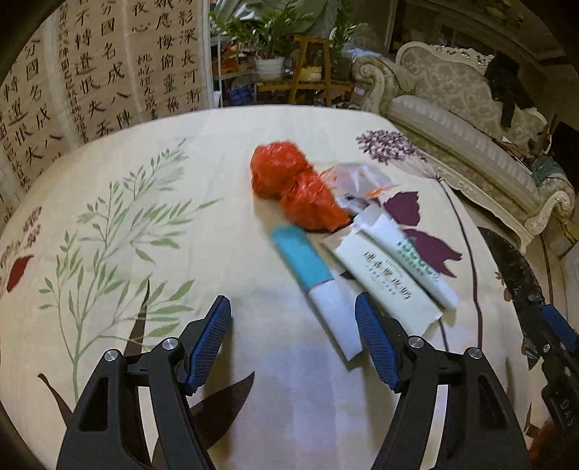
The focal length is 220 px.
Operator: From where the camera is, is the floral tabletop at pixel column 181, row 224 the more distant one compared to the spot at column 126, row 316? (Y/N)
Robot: Y
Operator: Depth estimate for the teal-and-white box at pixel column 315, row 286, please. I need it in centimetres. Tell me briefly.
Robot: Maybe 12.9 centimetres.
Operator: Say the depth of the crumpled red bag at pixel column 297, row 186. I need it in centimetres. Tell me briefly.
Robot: It's about 14.3 centimetres away.
